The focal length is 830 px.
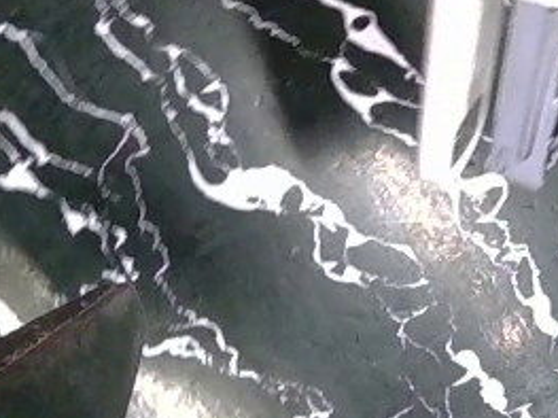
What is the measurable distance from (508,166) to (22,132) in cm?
14.7

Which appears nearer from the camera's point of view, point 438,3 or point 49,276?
point 438,3

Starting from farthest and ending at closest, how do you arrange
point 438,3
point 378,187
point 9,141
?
1. point 378,187
2. point 9,141
3. point 438,3

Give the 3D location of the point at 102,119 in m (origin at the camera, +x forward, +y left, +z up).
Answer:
(0.261, 0.053, 0.027)

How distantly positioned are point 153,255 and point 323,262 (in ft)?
0.180

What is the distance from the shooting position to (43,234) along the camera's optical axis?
26.2cm

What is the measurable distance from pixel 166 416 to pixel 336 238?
0.262ft

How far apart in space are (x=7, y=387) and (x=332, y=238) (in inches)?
7.09

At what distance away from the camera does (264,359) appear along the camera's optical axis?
0.913 feet

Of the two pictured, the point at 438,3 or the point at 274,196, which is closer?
the point at 438,3

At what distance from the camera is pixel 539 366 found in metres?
0.295

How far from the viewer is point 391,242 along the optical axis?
0.281 meters

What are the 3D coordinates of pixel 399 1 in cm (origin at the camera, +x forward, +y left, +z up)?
(27.1, -4.0, 6.9)

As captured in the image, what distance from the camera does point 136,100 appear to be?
0.262m

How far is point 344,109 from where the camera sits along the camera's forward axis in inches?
10.73

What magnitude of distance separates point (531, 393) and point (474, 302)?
0.141 feet

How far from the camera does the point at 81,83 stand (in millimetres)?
259

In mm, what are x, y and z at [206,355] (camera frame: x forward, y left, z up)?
(275, 23, -48)

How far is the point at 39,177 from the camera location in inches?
10.24

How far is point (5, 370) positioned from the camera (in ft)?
0.351

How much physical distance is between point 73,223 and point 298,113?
7.8 cm

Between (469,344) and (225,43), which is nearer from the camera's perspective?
(225,43)

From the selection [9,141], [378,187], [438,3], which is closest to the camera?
[438,3]
